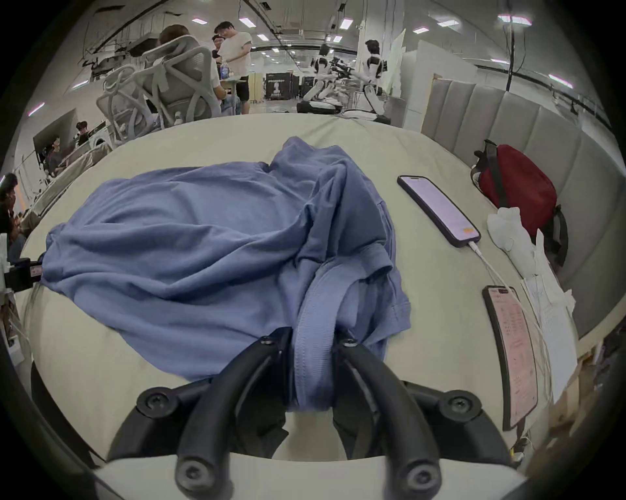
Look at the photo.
<question>Work out how far pixel (355, 98) is from the camera's viewpoint.
(A) 256.5 cm
(B) 179.9 cm</question>
<answer>(A) 256.5 cm</answer>
<question>Work out how far pixel (370, 235) is from the camera's viewpoint.
(A) 6.9 cm
(B) 13.7 cm
(C) 1.7 cm
(D) 3.4 cm</question>
<answer>(B) 13.7 cm</answer>
<question>Work out how far pixel (474, 230) is from the camera's viewpoint.
(A) 62.5 cm
(B) 20.6 cm
(C) 35.9 cm
(D) 109.0 cm</question>
<answer>(B) 20.6 cm</answer>
